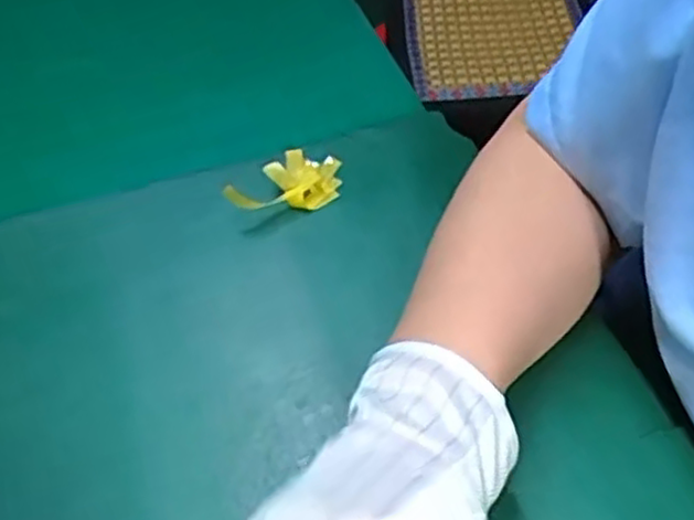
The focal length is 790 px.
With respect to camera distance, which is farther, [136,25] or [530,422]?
[136,25]

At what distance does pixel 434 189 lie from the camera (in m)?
0.486

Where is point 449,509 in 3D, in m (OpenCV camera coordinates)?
(0.033, 0.081, 0.254)

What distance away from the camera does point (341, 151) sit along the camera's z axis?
1.632ft

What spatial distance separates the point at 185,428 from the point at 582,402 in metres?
0.190

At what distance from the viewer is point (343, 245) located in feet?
1.506

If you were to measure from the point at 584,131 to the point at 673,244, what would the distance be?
0.071m

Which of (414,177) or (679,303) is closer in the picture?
(679,303)

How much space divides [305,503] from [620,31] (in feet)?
0.766

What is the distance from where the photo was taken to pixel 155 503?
359 mm

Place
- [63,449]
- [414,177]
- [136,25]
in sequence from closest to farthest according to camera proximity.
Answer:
1. [63,449]
2. [414,177]
3. [136,25]

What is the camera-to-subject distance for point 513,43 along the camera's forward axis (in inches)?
37.46

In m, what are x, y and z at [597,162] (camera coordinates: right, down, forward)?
(0.117, -0.045, 0.369)

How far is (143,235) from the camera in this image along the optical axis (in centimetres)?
45.5

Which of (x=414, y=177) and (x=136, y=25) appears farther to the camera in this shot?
(x=136, y=25)

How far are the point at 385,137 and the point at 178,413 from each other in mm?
225

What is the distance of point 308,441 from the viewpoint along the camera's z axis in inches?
14.67

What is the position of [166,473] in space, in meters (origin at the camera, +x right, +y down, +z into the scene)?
(-0.085, 0.100, 0.368)

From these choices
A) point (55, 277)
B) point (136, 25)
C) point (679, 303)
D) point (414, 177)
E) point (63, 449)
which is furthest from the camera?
point (136, 25)

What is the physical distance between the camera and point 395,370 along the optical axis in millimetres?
307

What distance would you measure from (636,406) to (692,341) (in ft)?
0.190

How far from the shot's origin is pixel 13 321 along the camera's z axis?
0.427m

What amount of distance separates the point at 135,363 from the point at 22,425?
62 mm
